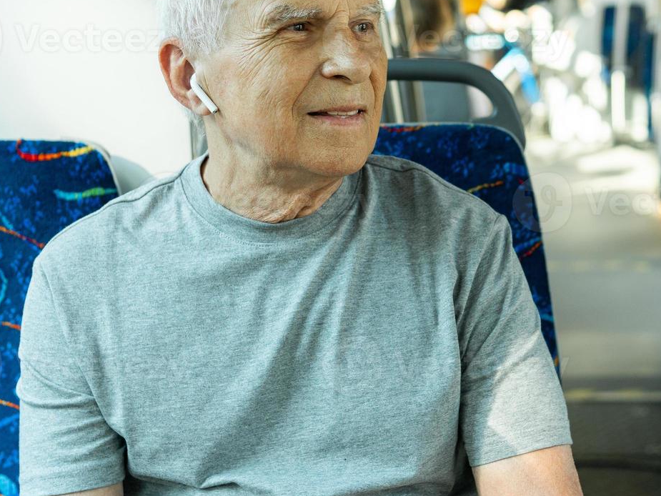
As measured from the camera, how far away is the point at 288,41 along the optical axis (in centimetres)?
114

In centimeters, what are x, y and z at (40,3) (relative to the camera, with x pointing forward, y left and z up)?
(164, 45, 38)

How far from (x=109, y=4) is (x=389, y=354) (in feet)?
2.61

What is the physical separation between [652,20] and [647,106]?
75cm

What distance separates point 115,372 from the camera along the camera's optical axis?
1185mm

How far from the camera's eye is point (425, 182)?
4.16 ft

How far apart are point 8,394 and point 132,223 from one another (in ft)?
1.30

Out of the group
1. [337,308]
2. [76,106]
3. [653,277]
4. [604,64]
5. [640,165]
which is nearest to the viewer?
[337,308]

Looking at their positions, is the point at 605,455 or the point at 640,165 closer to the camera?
the point at 605,455

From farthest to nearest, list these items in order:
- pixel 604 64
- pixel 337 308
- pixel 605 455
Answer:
pixel 604 64 → pixel 605 455 → pixel 337 308

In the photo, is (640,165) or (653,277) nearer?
(653,277)

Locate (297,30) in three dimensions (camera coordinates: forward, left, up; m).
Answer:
(1.14, 0.04, 0.24)

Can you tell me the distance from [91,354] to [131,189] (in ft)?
1.84

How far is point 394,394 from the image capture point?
1160 mm

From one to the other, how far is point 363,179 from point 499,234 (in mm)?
186

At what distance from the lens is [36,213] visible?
4.86 feet

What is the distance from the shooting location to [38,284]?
1222mm

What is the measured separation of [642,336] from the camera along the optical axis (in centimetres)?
394

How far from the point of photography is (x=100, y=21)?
5.38 ft

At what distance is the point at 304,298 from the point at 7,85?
0.77 metres

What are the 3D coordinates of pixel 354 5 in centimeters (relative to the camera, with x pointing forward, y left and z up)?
(115, -3, 27)

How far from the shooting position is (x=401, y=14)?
2539mm

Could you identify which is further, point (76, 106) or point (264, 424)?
point (76, 106)
